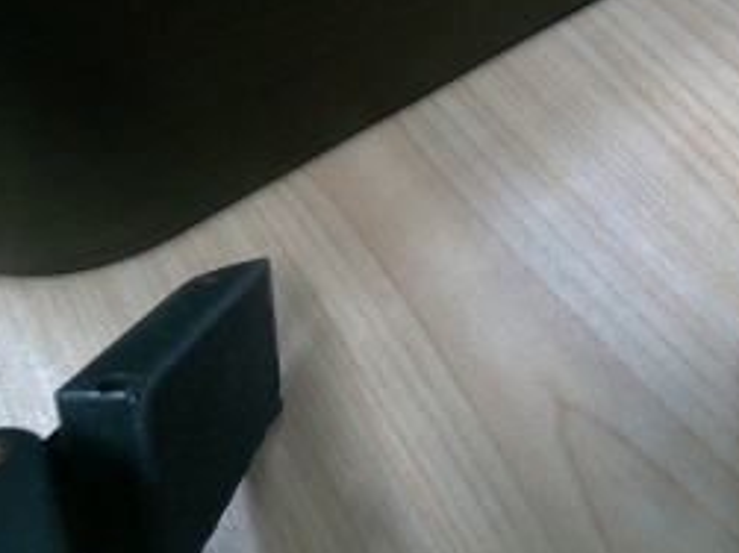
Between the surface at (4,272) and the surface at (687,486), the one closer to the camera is the surface at (687,486).
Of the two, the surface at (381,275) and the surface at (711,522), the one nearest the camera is the surface at (711,522).
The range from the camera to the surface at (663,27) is 130 millimetres.
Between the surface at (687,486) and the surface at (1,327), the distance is 113 millimetres.
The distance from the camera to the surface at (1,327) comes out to 117 millimetres.
